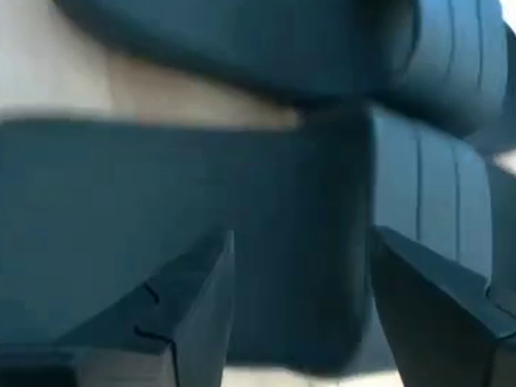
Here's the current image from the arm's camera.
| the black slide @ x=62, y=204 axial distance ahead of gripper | 0.028 m |
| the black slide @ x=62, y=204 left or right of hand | left |
